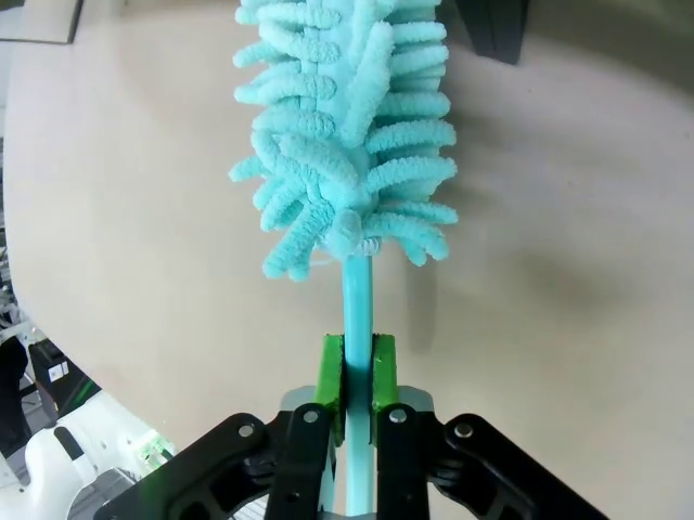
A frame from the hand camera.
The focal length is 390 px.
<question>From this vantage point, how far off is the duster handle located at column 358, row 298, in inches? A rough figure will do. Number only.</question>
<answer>5</answer>
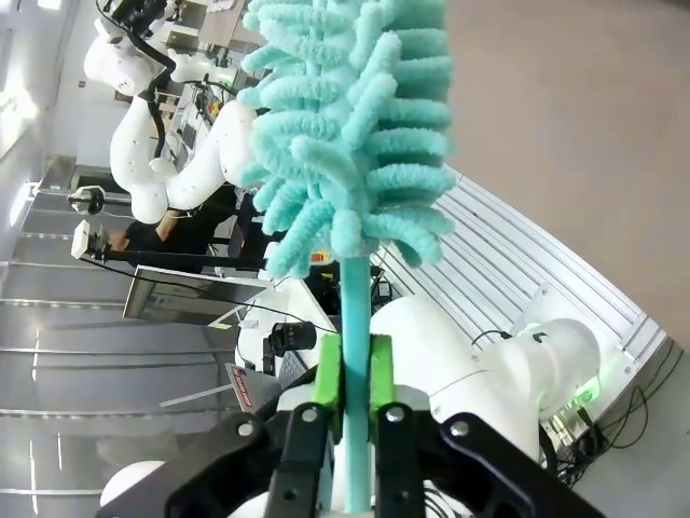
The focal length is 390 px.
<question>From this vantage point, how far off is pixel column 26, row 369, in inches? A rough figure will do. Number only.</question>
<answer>87</answer>
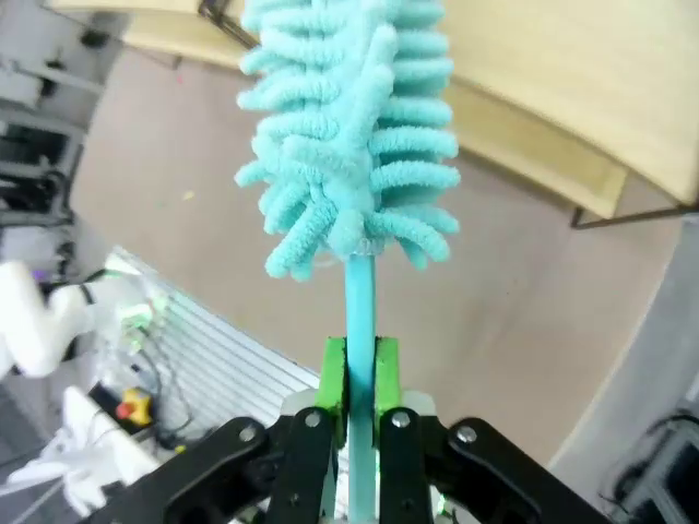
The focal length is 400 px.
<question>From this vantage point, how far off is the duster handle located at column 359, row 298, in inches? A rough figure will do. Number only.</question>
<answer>5</answer>
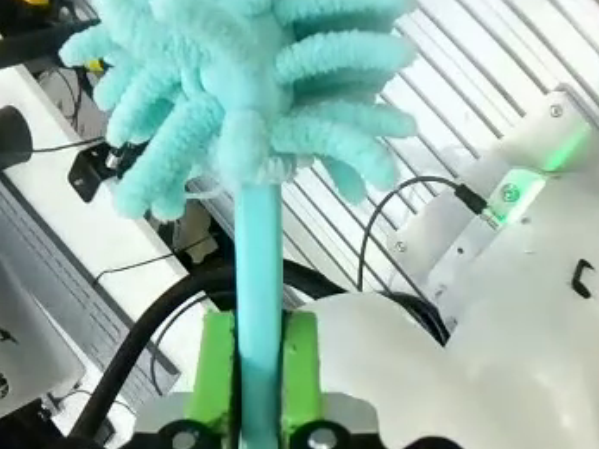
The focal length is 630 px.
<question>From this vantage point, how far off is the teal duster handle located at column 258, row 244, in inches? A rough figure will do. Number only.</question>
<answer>5</answer>
